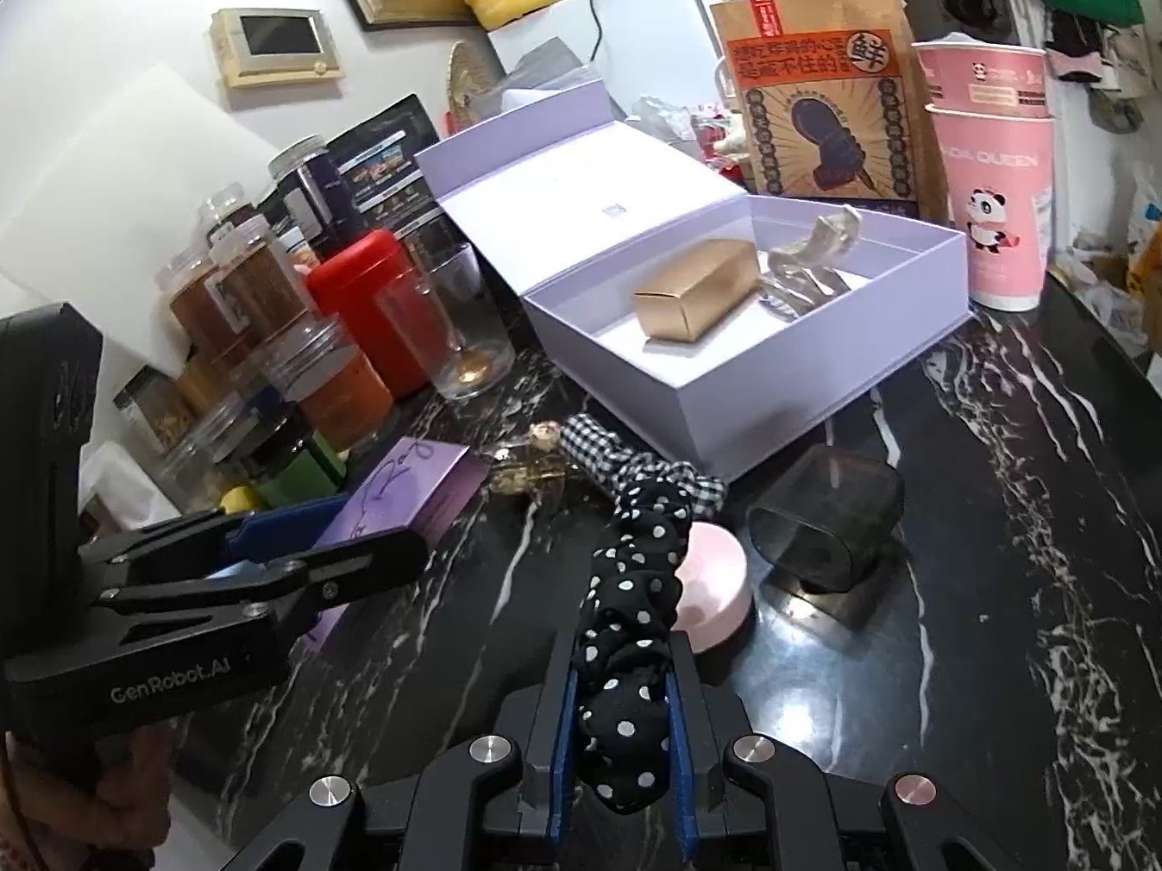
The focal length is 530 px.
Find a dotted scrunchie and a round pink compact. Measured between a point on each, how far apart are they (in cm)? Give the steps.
Dotted scrunchie: at (620, 661), depth ~ 10.6 cm
Round pink compact: at (716, 603), depth ~ 17.7 cm
Gap in the image plane ~ 3.2 cm
Depth gap = 17.7 - 10.6 = 7.1 cm
Distance = sqrt(gap in the image plane**2 + depth gap**2) = sqrt(3.2**2 + 7.1**2) = 7.8 cm
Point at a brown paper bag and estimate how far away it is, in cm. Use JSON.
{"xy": [826, 70], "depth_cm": 27.4}
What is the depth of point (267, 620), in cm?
9.8
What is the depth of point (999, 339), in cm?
25.0
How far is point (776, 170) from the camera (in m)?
0.37
